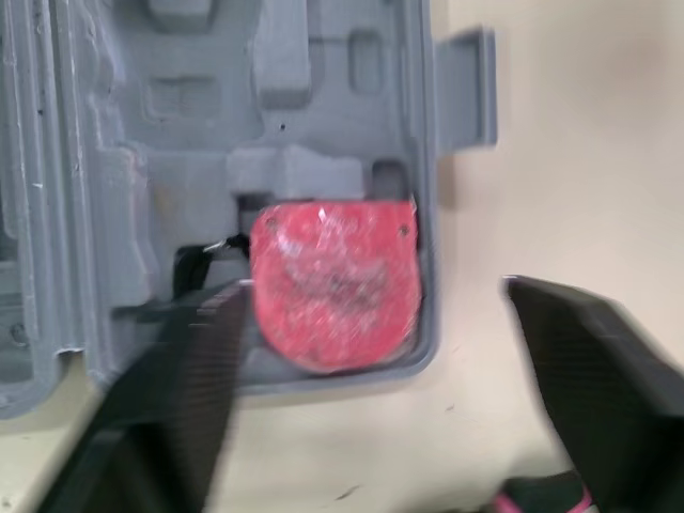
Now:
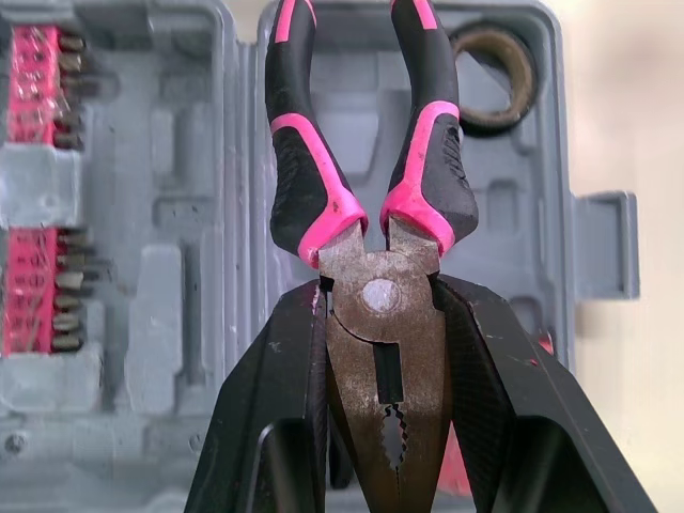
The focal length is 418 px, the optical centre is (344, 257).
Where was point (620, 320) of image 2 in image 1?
[488, 186]
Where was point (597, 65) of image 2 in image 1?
out of view
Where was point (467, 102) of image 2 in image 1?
out of view
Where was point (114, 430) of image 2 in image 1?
out of view
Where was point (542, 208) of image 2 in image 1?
[404, 59]
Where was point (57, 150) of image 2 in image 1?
out of view
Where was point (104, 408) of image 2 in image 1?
out of view
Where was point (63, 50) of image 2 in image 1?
out of view
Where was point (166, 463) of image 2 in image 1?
out of view
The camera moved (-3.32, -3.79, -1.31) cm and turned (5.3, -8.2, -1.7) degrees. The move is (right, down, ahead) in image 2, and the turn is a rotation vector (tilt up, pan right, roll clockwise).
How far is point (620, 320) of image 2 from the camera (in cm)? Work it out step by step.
Same point in image 1: (488, 186)
Lens distortion: small
Without the rotation = (488, 186) rotated by (-5.3, 8.2, 1.7) degrees = (558, 228)
Shift in y = 228 − 320 = -92 px
Pixels from centre = 228 − 257 = -29 px
Depth = (focal length × move down − pixels from centre × move ahead) / shift = (418 × (-3.79) − (-29) × (-1.31)) / (-92) = (-1584.22 − 37.99) / (-92) = -1622.21 / (-92) = 17.6 cm
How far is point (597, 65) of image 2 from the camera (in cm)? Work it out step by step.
Same point in image 1: out of view, so can't triangulate
Estimated depth ≈ 18.1 cm
